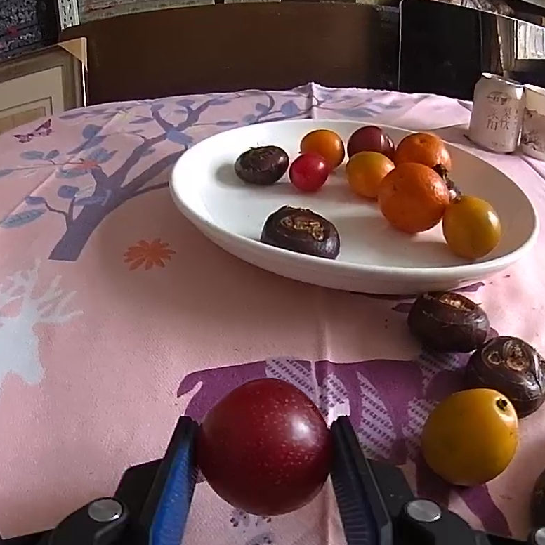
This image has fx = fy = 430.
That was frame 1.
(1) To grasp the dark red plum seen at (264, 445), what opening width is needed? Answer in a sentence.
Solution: The dark red plum seen at (264, 445) is approximately 3 cm in width.
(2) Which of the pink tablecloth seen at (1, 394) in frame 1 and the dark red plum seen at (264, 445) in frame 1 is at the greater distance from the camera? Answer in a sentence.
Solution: Between the pink tablecloth seen at (1, 394) in frame 1 and the dark red plum seen at (264, 445) in frame 1, the greater distance from the camera belongs to the pink tablecloth.
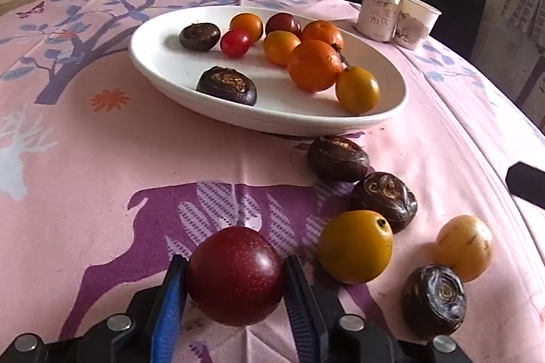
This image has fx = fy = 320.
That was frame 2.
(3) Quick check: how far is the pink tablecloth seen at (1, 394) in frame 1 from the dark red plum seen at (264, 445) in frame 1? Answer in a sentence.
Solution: Measured point to point, the pink tablecloth seen at (1, 394) in frame 1 and the dark red plum seen at (264, 445) in frame 1 are 15 cm apart.
